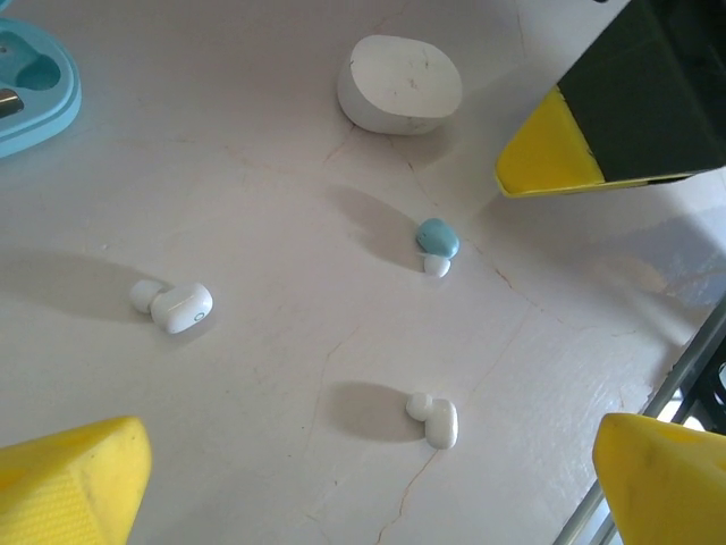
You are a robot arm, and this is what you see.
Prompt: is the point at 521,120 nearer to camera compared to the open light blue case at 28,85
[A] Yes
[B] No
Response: B

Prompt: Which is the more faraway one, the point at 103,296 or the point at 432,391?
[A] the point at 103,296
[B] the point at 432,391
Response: B

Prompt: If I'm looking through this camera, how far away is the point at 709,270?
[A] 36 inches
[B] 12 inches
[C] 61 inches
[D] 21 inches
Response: B

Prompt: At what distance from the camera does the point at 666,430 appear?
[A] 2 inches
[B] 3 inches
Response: B

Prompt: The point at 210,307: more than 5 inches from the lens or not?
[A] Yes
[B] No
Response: A

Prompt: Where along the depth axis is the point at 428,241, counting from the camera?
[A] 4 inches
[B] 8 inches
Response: B

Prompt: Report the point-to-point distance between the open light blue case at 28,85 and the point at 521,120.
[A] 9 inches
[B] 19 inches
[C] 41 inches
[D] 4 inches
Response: A

